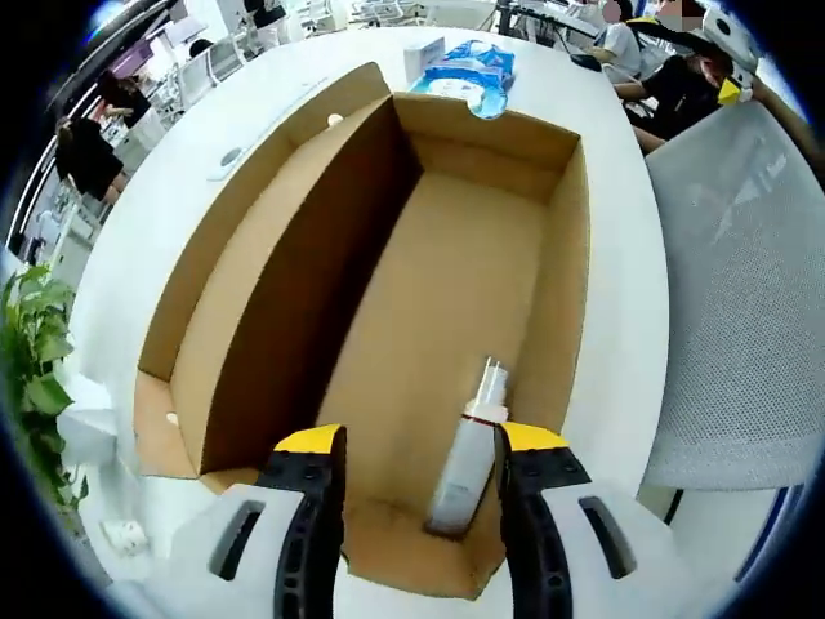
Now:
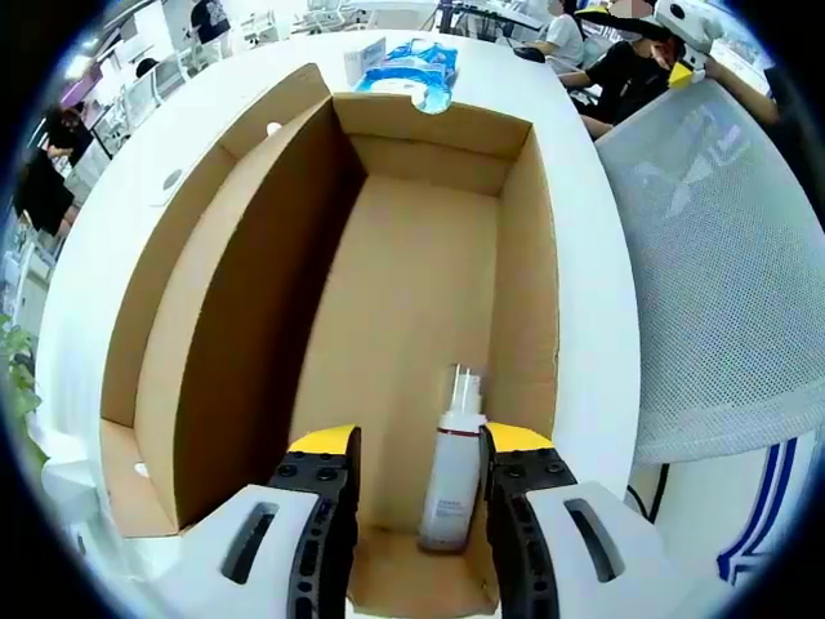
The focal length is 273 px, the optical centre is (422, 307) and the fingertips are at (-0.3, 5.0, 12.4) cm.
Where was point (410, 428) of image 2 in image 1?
[436, 410]
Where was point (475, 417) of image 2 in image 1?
[497, 408]
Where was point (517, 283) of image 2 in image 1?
[552, 287]
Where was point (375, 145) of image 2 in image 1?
[432, 143]
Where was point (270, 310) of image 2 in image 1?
[319, 288]
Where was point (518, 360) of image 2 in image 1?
[546, 360]
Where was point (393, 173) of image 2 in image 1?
[448, 171]
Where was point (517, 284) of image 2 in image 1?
[552, 289]
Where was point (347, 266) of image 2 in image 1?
[395, 256]
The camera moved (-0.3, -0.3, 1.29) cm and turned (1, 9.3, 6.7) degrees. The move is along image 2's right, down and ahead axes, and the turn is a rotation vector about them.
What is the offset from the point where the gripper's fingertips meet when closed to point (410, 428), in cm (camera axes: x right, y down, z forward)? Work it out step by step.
In image 1: (436, 410)
Lens distortion: too large to triangulate
Estimated depth ≈ 16.5 cm
Right of the camera ≈ -0.8 cm
Down from the camera ≈ 7.9 cm
Offset = (right, down, depth) - fingertips = (-0.8, 7.9, 16.5) - (-0.3, 5.0, 12.4) = (-0.5, 2.9, 4.1) cm
If I closed now, would that point be between the fingertips? no
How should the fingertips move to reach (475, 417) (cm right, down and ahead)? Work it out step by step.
In image 1: (497, 408)
Lens distortion: small
With the camera's turn undone = (497, 408) rotated by (-1, -9.3, -6.7) degrees = (462, 403)
Parallax in y = 403 - 417 = -14 px
Pixels from centre = 403 - 307 = 96 px
Depth = (focal length * move down - pixels from centre * move ahead) / parallax = (273 * (-0.3) - 96 * 1.29) / (-14) = (-81.9 - 123.84) / (-14) = -205.74 / (-14) = 14.7 cm
Right of the camera ≈ 3.1 cm
Down from the camera ≈ 6.4 cm
Offset = (right, down, depth) - fingertips = (3.1, 6.4, 14.7) - (-0.3, 5.0, 12.4) = (3.4, 1.4, 2.3) cm
If I closed now, would that point be between the fingertips? no
